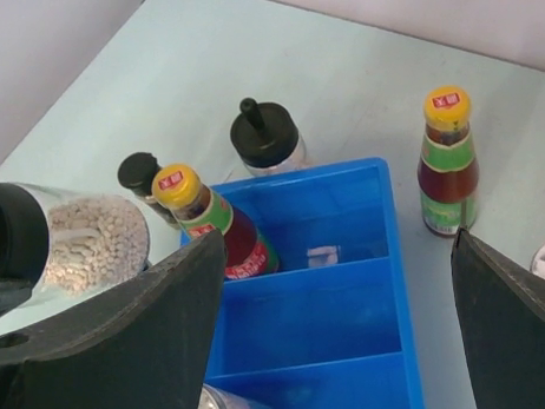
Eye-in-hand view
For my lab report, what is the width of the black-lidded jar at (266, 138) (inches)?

Approximately 2.5 inches

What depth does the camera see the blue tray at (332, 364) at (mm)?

Approximately 416 millimeters

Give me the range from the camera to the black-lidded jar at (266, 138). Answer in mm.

Approximately 475 millimeters

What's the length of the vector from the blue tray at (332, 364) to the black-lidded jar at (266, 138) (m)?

Approximately 0.209 meters

